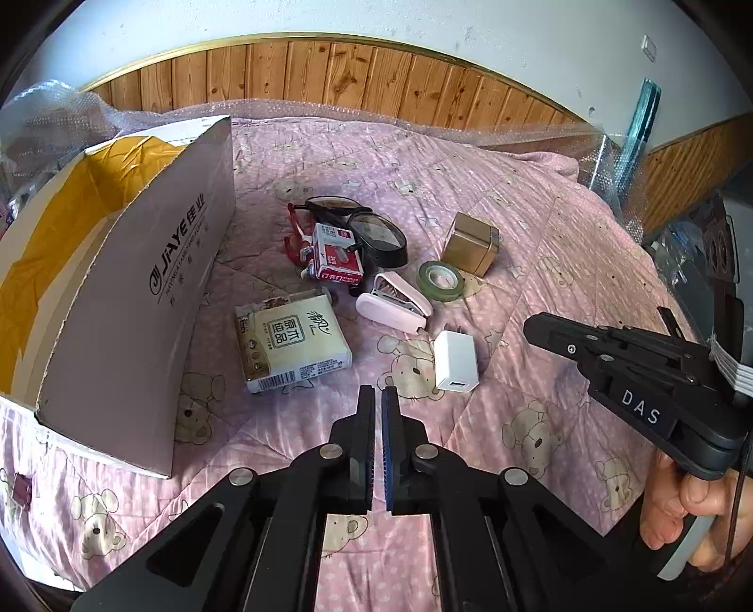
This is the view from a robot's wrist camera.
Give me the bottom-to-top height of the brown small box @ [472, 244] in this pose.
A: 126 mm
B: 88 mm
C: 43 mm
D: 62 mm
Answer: C
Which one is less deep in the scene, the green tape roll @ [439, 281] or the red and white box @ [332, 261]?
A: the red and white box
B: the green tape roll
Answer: A
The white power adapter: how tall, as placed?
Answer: 16 mm.
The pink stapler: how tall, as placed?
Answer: 21 mm.
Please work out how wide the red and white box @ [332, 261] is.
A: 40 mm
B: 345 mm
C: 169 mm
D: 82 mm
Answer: A
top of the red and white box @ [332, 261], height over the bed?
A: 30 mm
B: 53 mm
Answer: A
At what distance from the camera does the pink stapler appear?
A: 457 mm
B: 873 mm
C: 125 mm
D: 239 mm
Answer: D
